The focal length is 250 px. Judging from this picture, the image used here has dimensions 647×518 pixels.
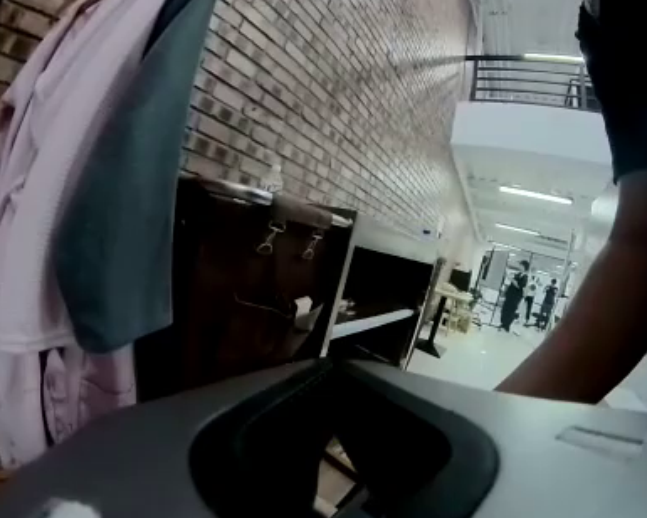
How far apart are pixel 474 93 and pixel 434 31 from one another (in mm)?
1344

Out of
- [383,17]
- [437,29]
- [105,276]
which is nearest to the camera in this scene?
[105,276]

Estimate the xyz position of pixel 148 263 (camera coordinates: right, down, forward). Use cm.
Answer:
(-19.9, 0.7, 25.8)

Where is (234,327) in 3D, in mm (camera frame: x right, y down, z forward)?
(-154, 119, 425)

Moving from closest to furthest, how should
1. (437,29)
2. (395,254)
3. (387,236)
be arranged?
(387,236) → (395,254) → (437,29)

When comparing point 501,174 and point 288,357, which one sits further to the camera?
point 501,174

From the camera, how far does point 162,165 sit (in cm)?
24.5

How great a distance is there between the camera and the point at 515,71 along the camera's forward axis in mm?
2385

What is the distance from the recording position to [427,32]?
1610 millimetres

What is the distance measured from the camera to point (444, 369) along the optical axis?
9.083ft

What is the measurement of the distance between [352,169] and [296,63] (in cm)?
61.1

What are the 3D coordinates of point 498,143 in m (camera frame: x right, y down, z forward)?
(2.019, -1.307, 2.388)

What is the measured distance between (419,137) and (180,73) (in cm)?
213.7

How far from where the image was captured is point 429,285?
1164 mm

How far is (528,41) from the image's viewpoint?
260.9 centimetres

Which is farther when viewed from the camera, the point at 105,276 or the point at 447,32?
the point at 447,32

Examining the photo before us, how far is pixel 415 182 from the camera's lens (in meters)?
2.113

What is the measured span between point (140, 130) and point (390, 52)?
67.09 inches

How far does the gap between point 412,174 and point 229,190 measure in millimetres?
1972

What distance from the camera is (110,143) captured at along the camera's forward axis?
0.630 ft

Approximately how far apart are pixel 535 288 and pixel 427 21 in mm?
5090

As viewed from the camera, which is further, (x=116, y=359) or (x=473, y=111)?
(x=473, y=111)

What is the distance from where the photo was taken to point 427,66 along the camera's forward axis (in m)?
1.754
